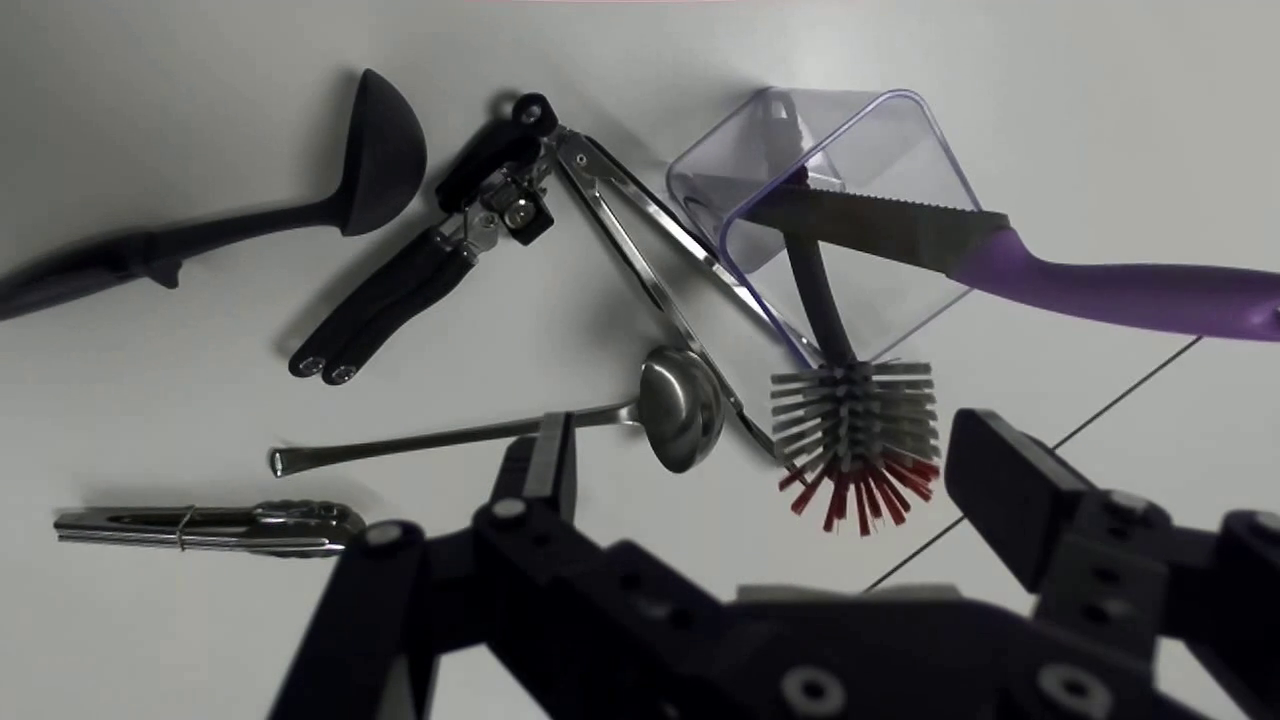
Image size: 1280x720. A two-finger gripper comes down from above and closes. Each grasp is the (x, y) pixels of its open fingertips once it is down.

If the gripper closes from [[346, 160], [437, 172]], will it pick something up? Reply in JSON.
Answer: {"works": true}

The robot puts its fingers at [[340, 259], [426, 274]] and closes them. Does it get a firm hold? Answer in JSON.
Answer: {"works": false, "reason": "misses"}

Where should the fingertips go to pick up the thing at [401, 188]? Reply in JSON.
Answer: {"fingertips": [[349, 152], [438, 168]]}

